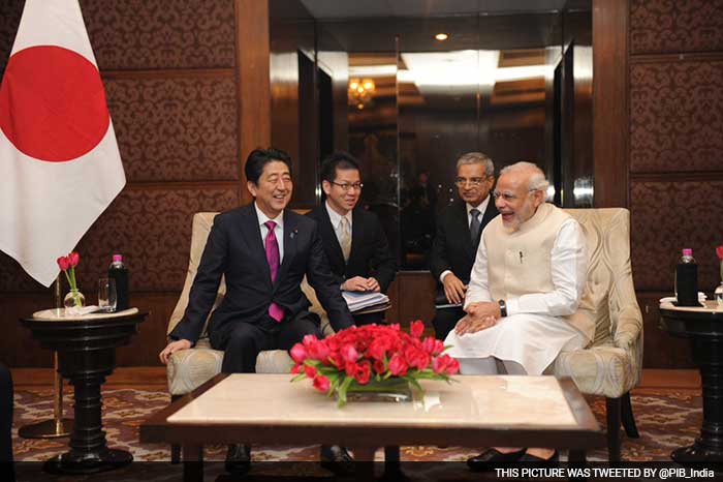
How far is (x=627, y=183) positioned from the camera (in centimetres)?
572

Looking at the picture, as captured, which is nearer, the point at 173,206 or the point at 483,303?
the point at 483,303

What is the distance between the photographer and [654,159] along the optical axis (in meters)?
5.70

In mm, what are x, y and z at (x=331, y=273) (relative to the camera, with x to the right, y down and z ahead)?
(-159, 170, 4191)

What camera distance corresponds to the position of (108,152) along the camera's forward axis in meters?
4.96

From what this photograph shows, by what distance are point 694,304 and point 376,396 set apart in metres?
1.76

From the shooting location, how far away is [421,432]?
228cm

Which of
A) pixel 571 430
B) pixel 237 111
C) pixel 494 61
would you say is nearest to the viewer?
pixel 571 430

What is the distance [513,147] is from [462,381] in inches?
216

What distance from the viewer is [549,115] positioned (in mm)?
8008

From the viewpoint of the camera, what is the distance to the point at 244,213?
4.08m

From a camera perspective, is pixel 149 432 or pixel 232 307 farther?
pixel 232 307

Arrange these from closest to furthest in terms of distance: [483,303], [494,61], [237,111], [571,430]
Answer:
1. [571,430]
2. [483,303]
3. [237,111]
4. [494,61]

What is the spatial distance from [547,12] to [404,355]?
6334 millimetres

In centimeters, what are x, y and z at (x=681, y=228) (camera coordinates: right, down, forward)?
(227, -9, 570)

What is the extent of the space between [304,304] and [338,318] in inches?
8.5

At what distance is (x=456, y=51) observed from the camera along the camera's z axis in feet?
26.8

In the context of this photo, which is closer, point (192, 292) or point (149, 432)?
point (149, 432)

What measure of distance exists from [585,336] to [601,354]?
0.32 metres

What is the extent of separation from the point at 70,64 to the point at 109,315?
2.00 meters

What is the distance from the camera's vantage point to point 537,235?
3814mm

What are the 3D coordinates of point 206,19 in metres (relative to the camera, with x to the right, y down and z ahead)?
(-1.16, -1.65, 5.96)

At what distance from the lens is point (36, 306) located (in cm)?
617
